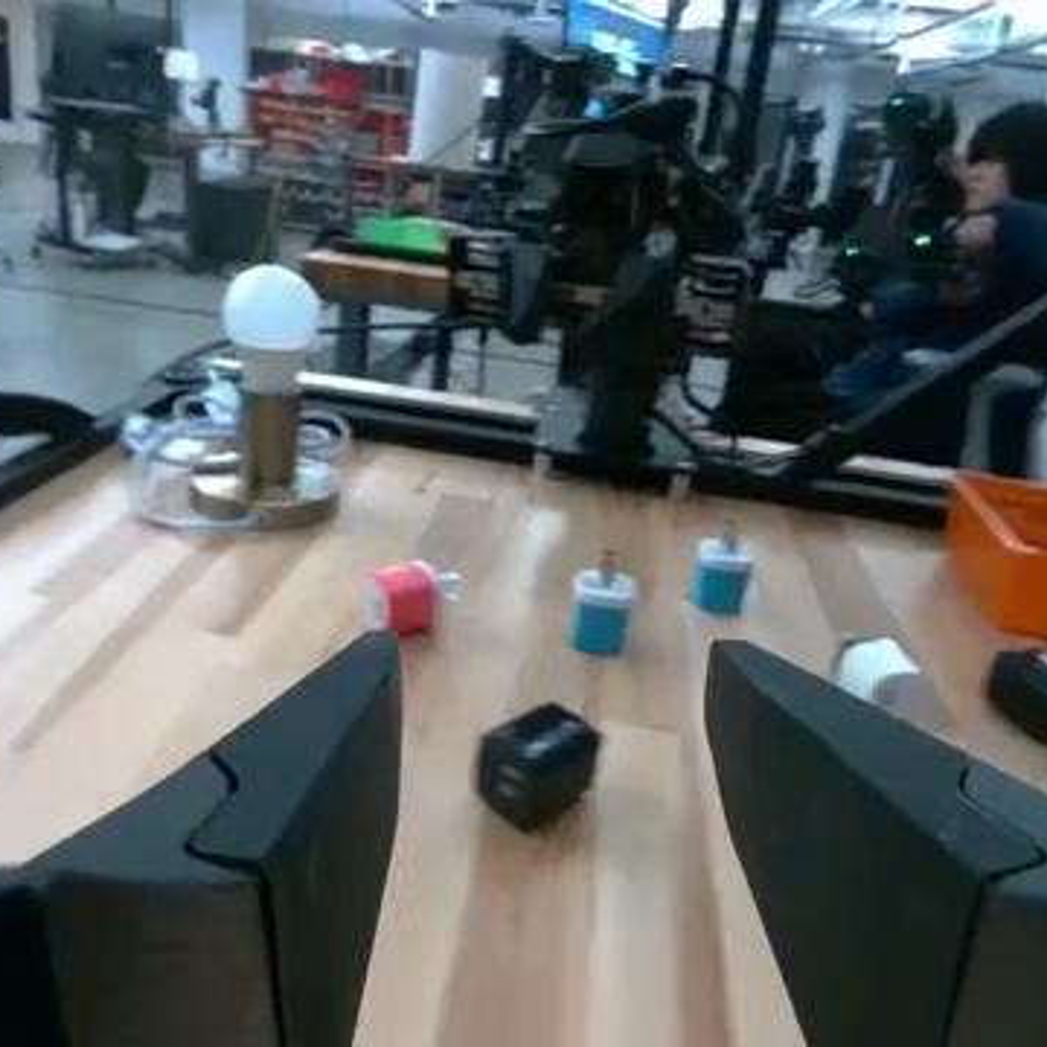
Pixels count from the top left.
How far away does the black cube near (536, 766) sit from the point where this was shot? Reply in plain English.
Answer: About 37.1 cm from the camera.
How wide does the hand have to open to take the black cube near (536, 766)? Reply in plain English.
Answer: 5.1 cm, roughly.
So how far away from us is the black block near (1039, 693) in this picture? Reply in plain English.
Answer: Its depth is about 47.4 cm.
